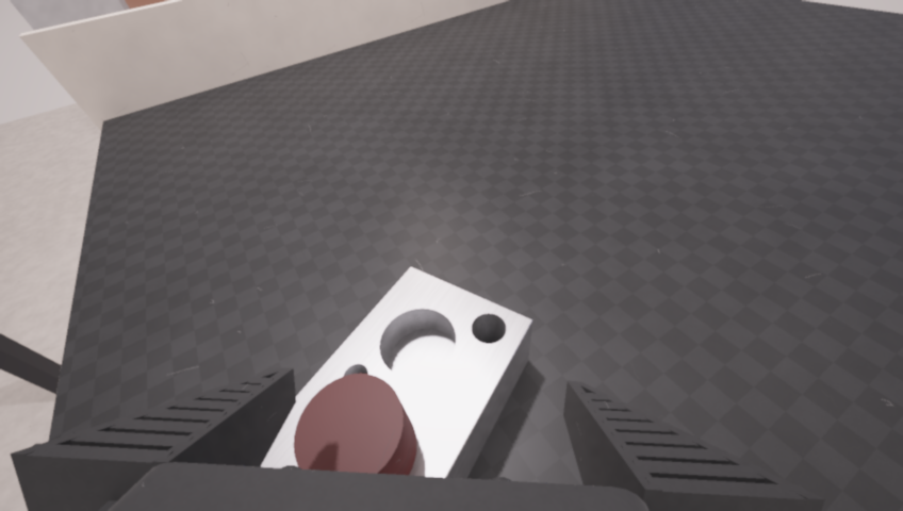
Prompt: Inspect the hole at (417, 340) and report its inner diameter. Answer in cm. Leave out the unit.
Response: 4.1

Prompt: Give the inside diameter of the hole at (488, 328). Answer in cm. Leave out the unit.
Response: 1.9

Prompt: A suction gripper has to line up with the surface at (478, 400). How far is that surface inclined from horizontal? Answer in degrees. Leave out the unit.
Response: 1

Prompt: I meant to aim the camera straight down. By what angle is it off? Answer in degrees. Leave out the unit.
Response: 43

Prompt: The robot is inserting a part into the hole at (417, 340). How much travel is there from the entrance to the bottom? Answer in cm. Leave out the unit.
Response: 2.2

